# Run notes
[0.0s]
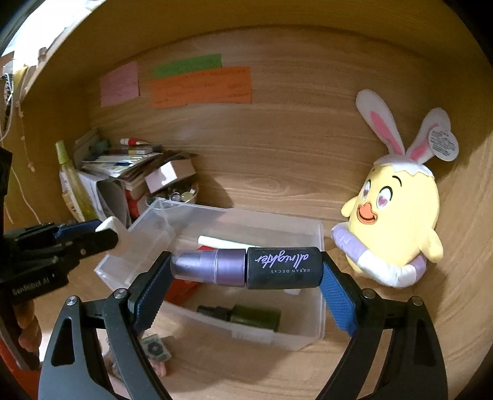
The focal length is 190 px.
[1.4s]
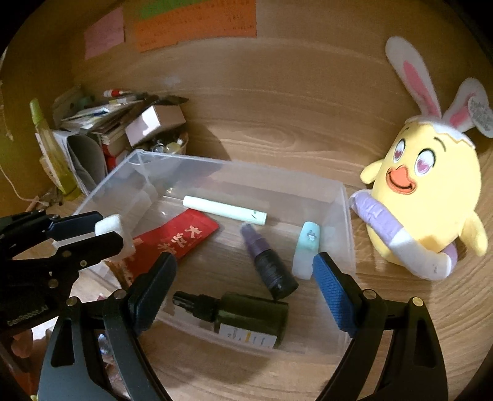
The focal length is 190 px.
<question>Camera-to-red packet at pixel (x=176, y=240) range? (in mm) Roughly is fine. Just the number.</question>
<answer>202</answer>
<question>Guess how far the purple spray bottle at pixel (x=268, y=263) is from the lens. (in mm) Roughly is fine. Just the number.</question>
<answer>166</answer>
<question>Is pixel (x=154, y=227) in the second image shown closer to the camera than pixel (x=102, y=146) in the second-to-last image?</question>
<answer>Yes</answer>
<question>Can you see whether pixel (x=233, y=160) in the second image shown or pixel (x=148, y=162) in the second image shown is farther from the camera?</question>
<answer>pixel (x=233, y=160) in the second image shown</answer>
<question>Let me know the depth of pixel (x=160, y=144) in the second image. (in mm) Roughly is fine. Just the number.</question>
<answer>255</answer>
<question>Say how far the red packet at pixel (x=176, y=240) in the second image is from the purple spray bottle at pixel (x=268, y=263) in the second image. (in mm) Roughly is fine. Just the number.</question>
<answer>105</answer>
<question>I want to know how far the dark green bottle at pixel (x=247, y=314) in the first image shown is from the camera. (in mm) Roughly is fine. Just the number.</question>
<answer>179</answer>
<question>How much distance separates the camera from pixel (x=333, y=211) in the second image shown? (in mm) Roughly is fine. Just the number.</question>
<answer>185</answer>
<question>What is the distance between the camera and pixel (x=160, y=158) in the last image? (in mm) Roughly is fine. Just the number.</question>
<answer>213</answer>
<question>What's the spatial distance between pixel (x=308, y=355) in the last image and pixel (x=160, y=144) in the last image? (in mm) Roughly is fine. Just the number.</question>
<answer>318</answer>
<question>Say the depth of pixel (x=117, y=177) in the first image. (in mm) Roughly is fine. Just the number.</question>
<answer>262</answer>
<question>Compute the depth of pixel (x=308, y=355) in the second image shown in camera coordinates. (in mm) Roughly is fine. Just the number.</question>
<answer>126</answer>
